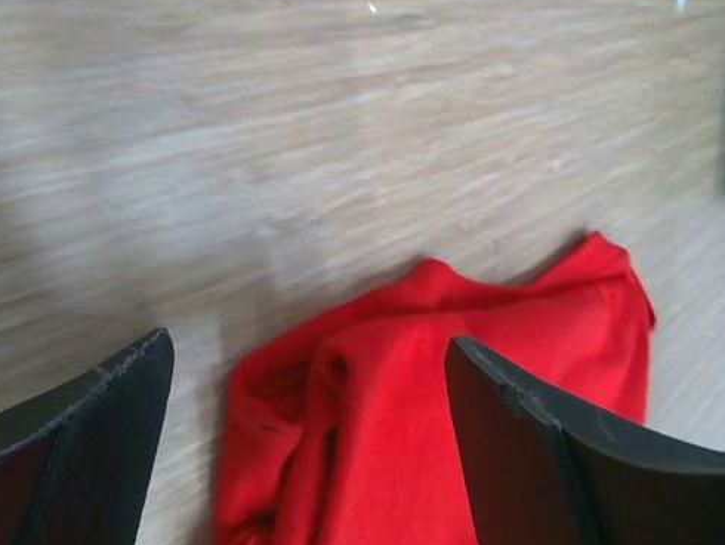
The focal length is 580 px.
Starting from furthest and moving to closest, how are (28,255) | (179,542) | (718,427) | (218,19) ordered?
(718,427), (179,542), (218,19), (28,255)

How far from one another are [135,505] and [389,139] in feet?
0.432

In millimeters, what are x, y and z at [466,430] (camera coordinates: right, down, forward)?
(22, 34, 127)

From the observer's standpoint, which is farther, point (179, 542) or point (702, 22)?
point (702, 22)

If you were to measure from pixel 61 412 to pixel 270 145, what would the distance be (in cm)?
9.5

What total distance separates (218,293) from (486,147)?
4.96 inches

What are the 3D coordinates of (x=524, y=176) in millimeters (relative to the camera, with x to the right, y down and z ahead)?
(69, -41, 253)

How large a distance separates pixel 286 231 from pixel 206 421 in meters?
0.059

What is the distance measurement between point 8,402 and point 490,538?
10.7 cm

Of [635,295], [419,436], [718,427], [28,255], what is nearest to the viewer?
[28,255]

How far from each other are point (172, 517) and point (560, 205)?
0.214 m

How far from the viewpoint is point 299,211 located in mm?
172

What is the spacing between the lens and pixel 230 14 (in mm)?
144

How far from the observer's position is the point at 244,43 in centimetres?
14.9

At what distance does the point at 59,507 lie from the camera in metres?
0.079

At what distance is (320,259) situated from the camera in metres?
0.181

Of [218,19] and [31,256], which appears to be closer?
[31,256]

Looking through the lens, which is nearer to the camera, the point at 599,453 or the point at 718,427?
the point at 599,453

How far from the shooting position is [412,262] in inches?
8.36

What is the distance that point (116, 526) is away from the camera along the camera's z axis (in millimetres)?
102

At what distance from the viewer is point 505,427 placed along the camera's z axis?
0.103 metres

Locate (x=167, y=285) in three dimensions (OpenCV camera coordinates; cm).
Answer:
(-5.0, 0.3, 14.7)

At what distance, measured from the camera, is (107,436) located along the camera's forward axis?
0.321 ft
